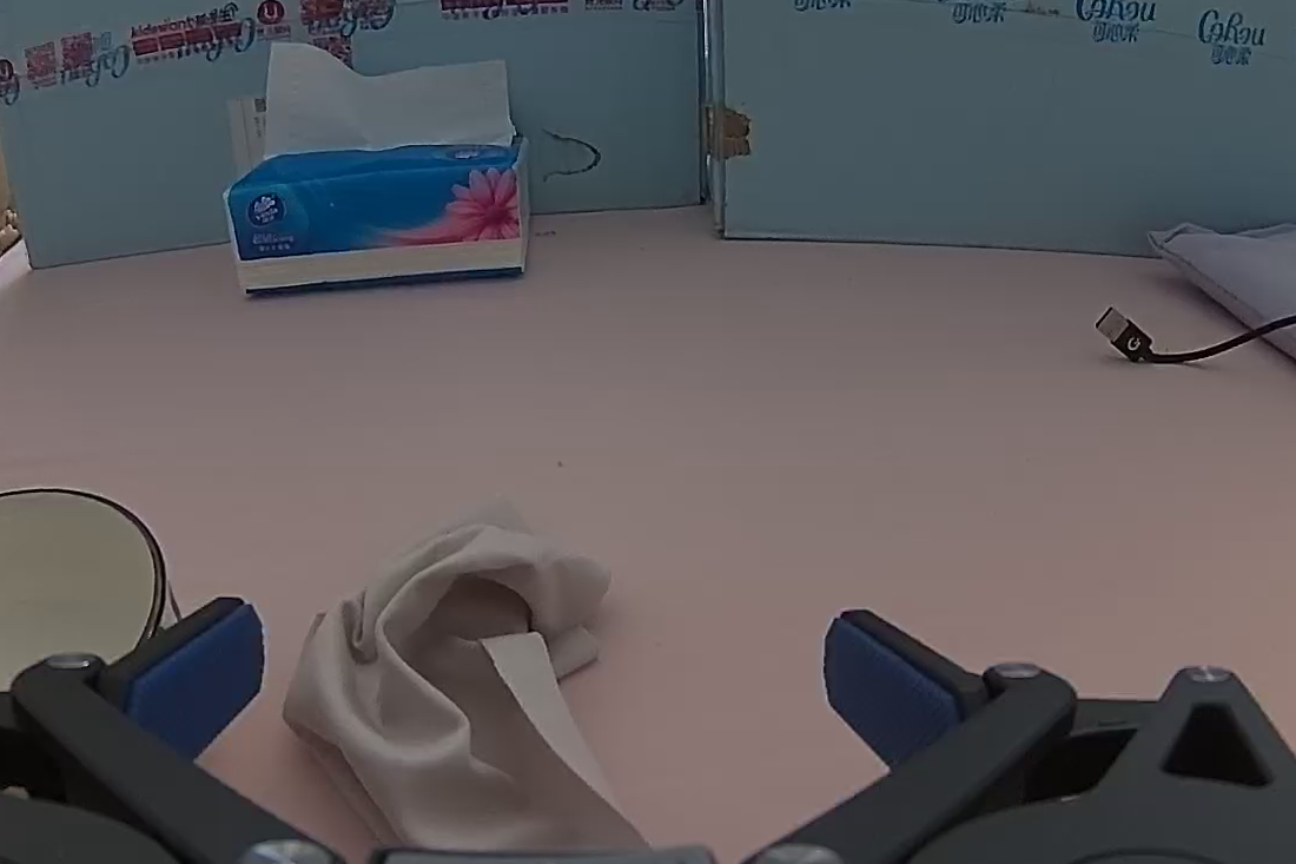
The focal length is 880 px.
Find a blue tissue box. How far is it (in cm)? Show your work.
Position in the image: (425, 210)
Edge pixels: (373, 151), (383, 281)
Size in the image = √((383 − 373)² + (281 − 151)²) = 130 px
True size ≈ 6.9 cm
Distance = focal length × true size ÷ size in the image = 880 × 6.9 ÷ 130 = 46.7 cm
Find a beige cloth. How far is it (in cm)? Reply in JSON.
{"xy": [425, 699], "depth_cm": 17.7}
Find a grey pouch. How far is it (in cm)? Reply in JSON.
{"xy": [1263, 274], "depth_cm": 34.3}
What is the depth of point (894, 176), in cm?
44.6
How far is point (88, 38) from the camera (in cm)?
47.4
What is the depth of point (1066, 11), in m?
0.381
